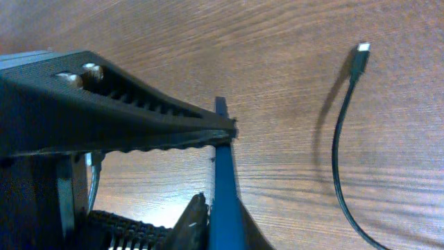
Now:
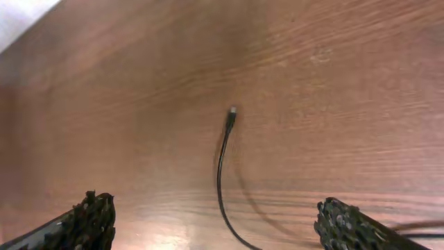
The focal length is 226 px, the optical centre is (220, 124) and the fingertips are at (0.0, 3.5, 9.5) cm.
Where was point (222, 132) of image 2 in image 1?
[338, 82]
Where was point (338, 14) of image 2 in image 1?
out of view
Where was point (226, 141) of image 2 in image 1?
[351, 93]
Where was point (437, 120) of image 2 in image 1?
out of view
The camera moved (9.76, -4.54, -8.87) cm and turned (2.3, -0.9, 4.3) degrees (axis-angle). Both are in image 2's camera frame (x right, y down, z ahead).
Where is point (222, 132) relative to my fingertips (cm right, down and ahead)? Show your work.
Match in image 1: (338, 82)
Lens distortion: small
Without the rotation = (338, 82) rotated by (-2.3, 0.9, -4.3) degrees = (338, 82)
Shift in x = 338 − 222 = 116 px
Pixels from centre = 338 − 220 = 118 px
Depth = (focal length × move right − pixels from centre × move ahead) ÷ shift = (226 × 9.76 − 118 × (-8.87)) ÷ 116 = (2205.76 − (-1046.66)) ÷ 116 = 3252.42 ÷ 116 = 28.0 cm
Right of the camera ≈ 0.4 cm
Down from the camera ≈ 1.1 cm
Offset = (right, down, depth) − fingertips = (0.4, 1.1, 28.0) − (0.0, 3.5, 9.5) = (0.4, -2.4, 18.5) cm
Between the fingers? no
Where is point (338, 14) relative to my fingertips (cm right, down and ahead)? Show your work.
Match in image 1: out of view, so can't triangulate
Depth by eye ≈ 21.1 cm
Right of the camera ≈ 11.2 cm
Down from the camera ≈ -10.3 cm
Offset = (right, down, depth) − fingertips = (11.2, -10.3, 21.1) − (0.0, 3.5, 9.5) = (11.2, -13.8, 11.6) cm
Between the fingers? no
